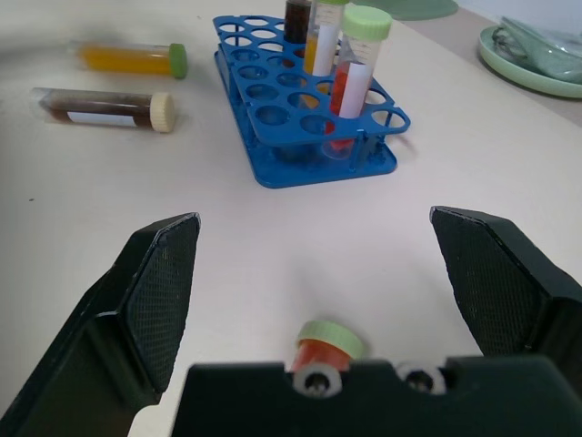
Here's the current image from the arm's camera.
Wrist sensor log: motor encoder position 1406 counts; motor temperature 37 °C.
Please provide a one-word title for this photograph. Tubes
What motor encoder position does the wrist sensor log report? 1406 counts
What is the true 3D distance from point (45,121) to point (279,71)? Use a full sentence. The distance of point (45,121) from point (279,71) is about 20.9 cm.
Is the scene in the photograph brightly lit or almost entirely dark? Brightly lit
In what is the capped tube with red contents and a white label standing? In the blue rack
